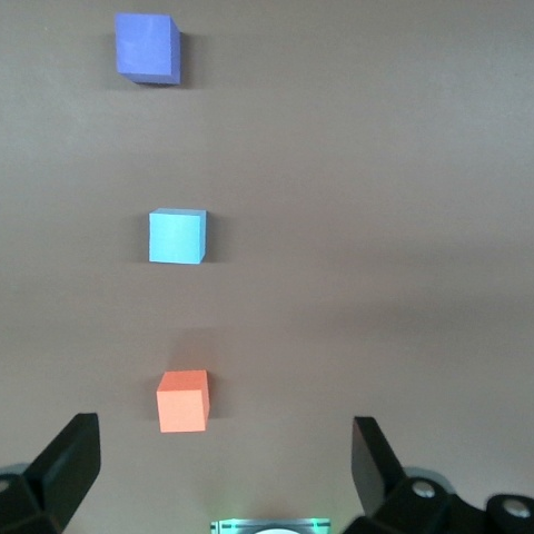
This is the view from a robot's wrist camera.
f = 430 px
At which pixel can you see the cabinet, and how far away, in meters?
There isn't a cabinet in this view.
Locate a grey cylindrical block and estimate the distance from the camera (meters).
I don't see a grey cylindrical block.
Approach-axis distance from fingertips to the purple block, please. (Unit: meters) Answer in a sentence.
I'd say 0.338m.
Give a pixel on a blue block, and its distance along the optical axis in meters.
178,237, 0.519m
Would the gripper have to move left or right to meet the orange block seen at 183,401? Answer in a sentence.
That's left.
